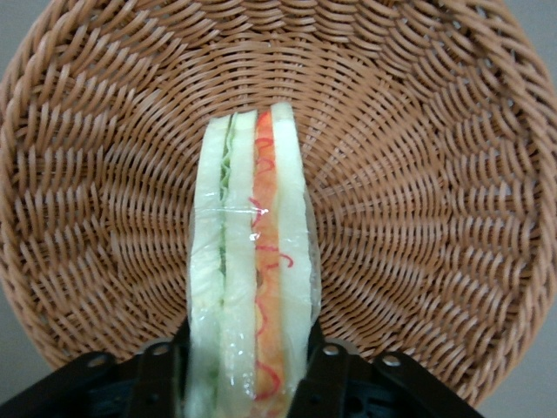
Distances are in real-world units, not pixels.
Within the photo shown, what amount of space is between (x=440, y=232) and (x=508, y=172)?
0.05 m

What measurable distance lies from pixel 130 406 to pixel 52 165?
15.2cm

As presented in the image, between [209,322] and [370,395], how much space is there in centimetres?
6.0

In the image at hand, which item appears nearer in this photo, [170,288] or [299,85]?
[299,85]

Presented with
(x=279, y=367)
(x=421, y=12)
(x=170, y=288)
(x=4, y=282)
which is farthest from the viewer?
(x=170, y=288)

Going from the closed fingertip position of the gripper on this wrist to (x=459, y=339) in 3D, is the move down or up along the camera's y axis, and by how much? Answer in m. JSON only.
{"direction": "down", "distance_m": 0.020}

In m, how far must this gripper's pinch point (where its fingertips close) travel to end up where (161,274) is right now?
0.09

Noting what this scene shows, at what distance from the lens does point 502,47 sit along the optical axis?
0.470 ft

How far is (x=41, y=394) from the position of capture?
9.3 cm

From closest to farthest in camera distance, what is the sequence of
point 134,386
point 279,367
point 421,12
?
point 134,386, point 279,367, point 421,12

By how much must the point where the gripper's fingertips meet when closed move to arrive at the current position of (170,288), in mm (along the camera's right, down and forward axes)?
(-61, -3, 58)

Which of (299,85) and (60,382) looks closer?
(60,382)

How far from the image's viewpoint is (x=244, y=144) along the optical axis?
15.4 cm

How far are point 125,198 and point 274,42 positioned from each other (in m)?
0.13

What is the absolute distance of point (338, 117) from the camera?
194mm

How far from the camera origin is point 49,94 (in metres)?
0.17

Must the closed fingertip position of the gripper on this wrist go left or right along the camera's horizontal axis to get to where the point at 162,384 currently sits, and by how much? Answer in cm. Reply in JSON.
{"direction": "left", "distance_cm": 2.0}

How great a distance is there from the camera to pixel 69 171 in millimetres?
191

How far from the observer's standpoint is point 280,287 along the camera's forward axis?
0.13m

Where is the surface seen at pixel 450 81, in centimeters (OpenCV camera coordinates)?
(8.5, -6.6, 16.8)

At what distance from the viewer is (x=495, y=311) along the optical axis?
18.0 cm

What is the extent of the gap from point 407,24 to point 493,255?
0.13 m

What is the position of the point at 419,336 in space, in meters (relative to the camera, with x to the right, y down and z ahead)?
(0.087, 0.077, 0.211)

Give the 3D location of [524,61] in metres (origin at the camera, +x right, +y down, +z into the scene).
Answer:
(0.105, -0.065, 0.145)

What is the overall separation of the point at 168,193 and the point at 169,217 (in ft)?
0.05

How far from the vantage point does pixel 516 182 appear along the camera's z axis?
166 millimetres

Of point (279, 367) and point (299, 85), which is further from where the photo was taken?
point (299, 85)
